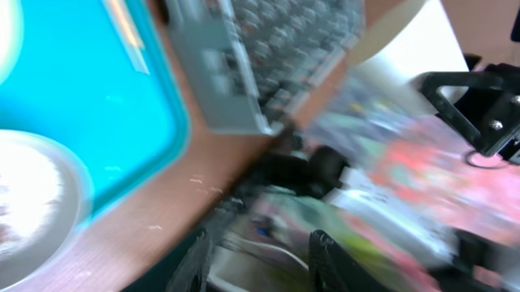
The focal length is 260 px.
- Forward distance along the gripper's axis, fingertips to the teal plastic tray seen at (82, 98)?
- Approx. 18.4 cm
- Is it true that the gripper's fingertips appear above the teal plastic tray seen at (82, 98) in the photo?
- No
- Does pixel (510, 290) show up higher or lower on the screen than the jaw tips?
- Lower
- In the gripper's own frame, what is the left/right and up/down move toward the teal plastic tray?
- 17.8 cm to the left / 0.1 cm up
